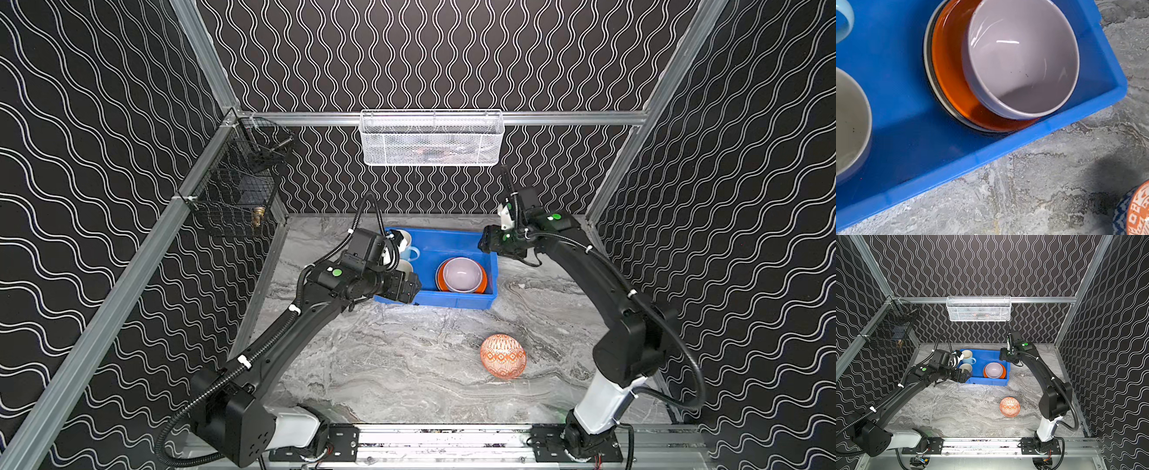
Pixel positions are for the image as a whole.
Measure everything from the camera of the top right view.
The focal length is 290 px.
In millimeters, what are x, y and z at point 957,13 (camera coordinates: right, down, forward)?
(-38, -99, 305)

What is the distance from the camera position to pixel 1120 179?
15.73 inches

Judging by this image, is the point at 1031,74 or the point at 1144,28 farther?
the point at 1144,28

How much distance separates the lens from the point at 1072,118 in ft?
0.90

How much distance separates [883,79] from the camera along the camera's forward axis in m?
0.31

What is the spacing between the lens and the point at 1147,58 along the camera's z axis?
485 mm

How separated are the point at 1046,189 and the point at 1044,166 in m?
0.03

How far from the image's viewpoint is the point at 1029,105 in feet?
0.98

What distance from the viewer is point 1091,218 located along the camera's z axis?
36.6 cm

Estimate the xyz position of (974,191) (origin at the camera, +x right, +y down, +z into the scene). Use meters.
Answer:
(-0.022, 0.079, 0.319)

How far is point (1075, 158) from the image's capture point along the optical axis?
383 mm

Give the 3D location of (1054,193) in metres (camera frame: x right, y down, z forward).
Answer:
(0.072, 0.087, 0.356)

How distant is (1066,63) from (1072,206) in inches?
6.51

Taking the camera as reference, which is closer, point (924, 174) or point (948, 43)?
point (924, 174)

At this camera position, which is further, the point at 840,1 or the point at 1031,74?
the point at 1031,74

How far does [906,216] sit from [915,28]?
0.671ft

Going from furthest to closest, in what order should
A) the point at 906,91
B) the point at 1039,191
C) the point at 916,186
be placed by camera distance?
the point at 1039,191
the point at 906,91
the point at 916,186

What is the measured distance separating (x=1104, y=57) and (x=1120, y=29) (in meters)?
0.20

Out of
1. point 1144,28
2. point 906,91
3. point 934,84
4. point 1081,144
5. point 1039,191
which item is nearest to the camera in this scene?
point 934,84

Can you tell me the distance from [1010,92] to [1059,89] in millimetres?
56

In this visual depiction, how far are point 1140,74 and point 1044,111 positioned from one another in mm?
261

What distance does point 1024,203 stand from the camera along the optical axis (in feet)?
1.11

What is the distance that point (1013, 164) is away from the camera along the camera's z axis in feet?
1.14
